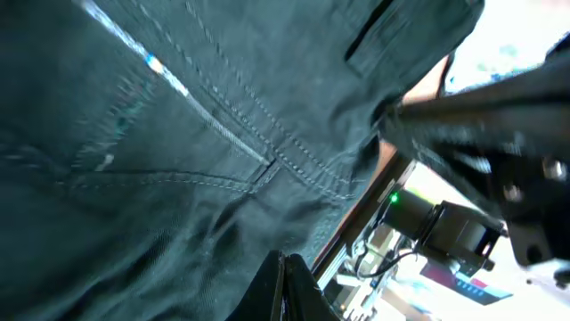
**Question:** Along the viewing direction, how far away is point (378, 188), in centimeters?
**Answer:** 43.0 cm

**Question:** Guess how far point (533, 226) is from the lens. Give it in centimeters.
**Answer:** 12.7 cm

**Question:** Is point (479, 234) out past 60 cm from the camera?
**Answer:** nope

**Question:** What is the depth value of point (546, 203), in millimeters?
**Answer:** 121 mm

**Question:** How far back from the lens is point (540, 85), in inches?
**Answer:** 4.2 in

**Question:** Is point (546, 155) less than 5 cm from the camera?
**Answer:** nope

